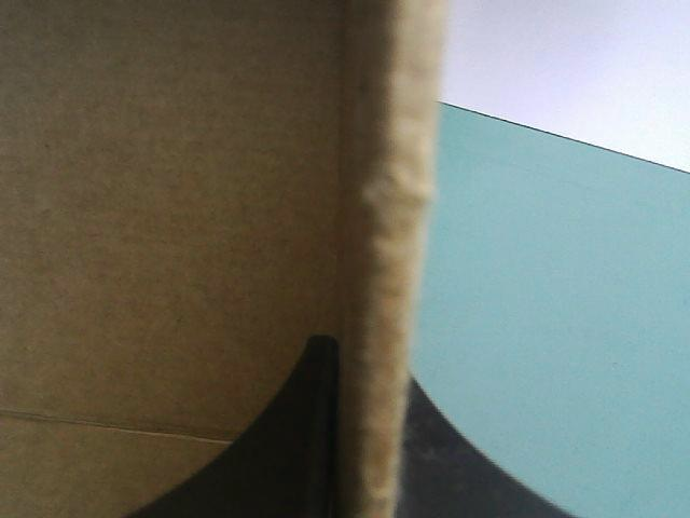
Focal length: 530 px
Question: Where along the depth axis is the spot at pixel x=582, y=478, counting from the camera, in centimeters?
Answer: about 37.7 centimeters

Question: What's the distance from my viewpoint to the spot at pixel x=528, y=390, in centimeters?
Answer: about 41.0 centimeters

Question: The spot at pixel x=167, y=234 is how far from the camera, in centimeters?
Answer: about 15.4 centimeters

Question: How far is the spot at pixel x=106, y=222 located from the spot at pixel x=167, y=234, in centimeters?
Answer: about 1.8 centimeters

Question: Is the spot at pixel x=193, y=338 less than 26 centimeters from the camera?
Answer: yes

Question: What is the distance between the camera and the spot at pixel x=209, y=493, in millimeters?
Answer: about 63 millimeters

